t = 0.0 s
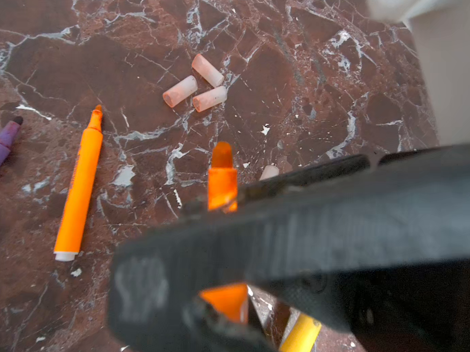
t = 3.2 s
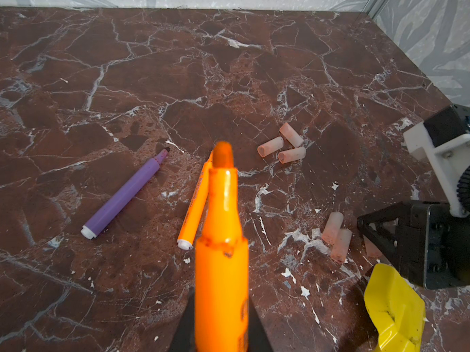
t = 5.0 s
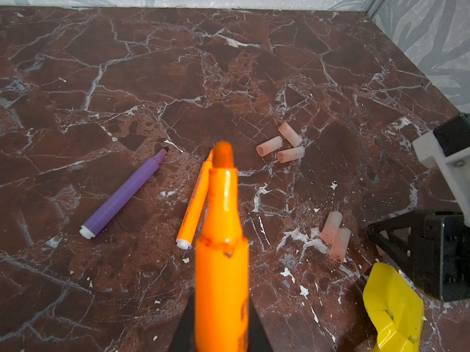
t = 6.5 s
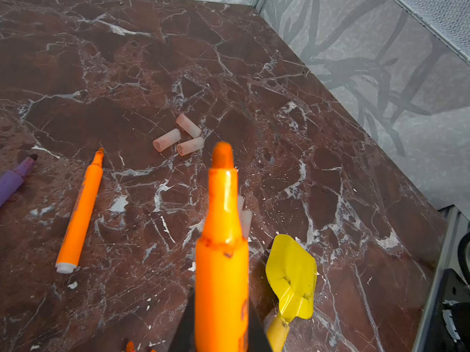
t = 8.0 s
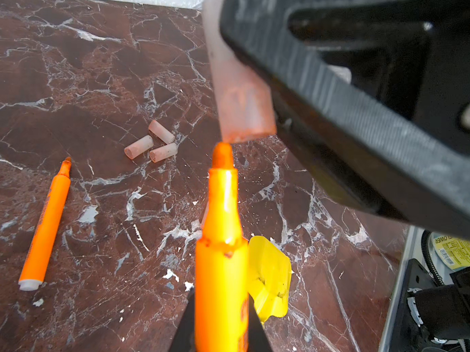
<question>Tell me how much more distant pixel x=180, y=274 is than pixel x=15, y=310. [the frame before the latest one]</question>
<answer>0.065 meters</answer>
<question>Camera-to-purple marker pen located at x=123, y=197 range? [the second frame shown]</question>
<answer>0.227 meters</answer>
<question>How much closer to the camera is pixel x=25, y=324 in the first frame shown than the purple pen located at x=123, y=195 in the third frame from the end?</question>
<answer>0.080 meters</answer>
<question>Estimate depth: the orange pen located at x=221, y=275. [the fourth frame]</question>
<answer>0.060 meters</answer>
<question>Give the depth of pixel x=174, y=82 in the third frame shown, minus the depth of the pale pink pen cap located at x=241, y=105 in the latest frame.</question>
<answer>0.278 meters</answer>
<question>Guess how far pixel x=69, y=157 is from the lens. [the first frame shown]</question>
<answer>0.186 meters</answer>
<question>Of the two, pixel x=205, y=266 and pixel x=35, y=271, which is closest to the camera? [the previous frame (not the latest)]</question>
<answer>pixel x=205, y=266</answer>
